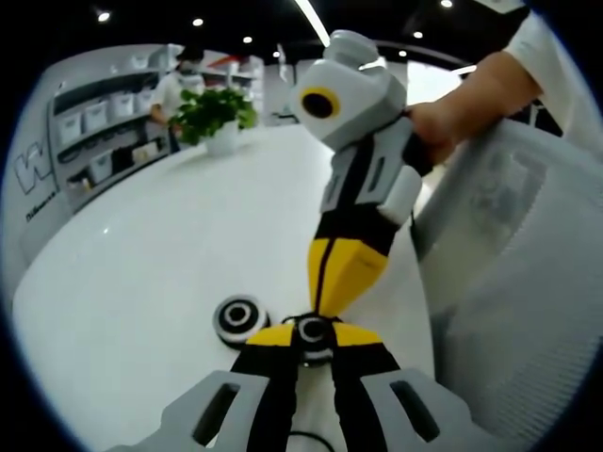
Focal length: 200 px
- Range to the small metal wheel at column 311, row 330 (inches)?
- Roughly 4.7 inches.
- I want to know how far the spot at pixel column 301, row 201 is from the camera. I need it in inches.
- About 12.5 inches.
- distance the spot at pixel column 179, row 268 and the small metal wheel at column 311, row 330
I need it in inches.
- Looks like 6.7 inches.
- Ranking the spot at pixel column 189, row 103 and the spot at pixel column 371, row 106 by distance from the camera, which comes out farther?
- Probably the spot at pixel column 189, row 103.
- The spot at pixel column 384, row 75 and the spot at pixel column 175, row 321: which is further from the camera?
- It's the spot at pixel column 175, row 321.
- Is the spot at pixel column 326, row 331 or the spot at pixel column 179, row 268 the nearer one?
- It looks like the spot at pixel column 326, row 331 is nearer.
